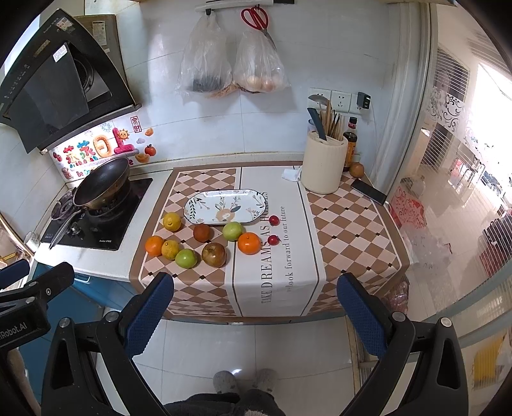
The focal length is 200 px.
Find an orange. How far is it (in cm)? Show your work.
Position in the image: (249, 243)
Edge pixels: (237, 243), (260, 243)
Span in pixels = 260 − 237 = 23 px
Actual span ≈ 6.3 cm
Distance = focal length × actual span ÷ span in pixels = 200 × 6.3 ÷ 23 = 54.8 cm
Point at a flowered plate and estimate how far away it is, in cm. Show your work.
Position in the image: (242, 205)
Edge pixels: (184, 209), (265, 205)
Span in pixels = √((265 − 184)² + (209 − 205)²) = 81 px
Actual span ≈ 27.7 cm
Distance = focal length × actual span ÷ span in pixels = 200 × 27.7 ÷ 81 = 68.4 cm
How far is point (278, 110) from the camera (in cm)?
68.7
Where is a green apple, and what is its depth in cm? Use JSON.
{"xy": [185, 259], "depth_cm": 49.7}
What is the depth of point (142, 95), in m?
0.59
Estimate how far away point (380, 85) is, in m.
0.55
